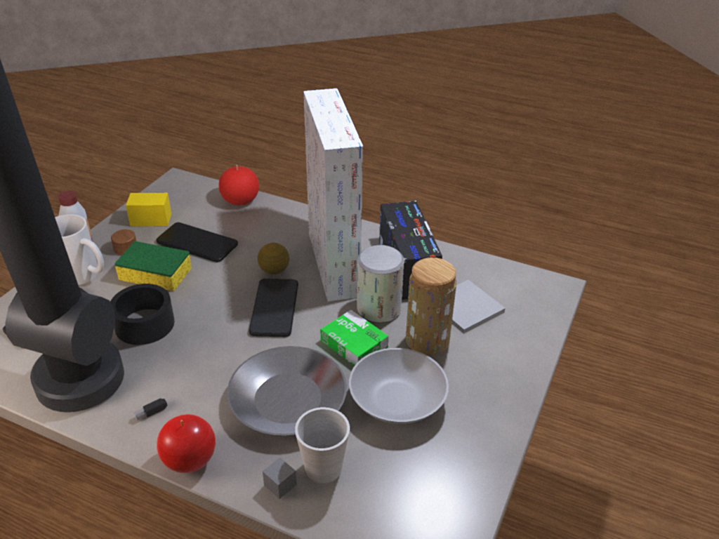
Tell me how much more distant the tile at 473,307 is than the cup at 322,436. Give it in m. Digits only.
0.25
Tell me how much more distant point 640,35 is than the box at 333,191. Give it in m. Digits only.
2.80
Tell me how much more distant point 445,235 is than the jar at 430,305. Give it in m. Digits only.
1.37
